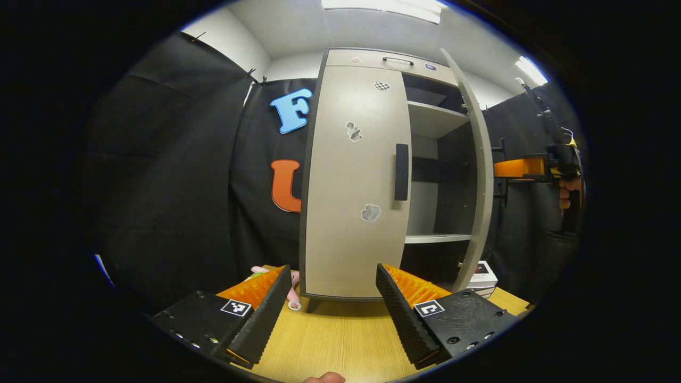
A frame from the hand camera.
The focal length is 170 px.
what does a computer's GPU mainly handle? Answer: Graphics and parallel computation
Find which of the point at <348, 236> and the point at <205, 121> lies farther from the camera. Answer: point at <205, 121>
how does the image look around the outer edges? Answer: The edges are black and the view is curved, like a fisheye lens.
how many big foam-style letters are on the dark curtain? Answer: There are two, a blue one and an orange-red one.
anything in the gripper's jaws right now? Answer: No, nothing
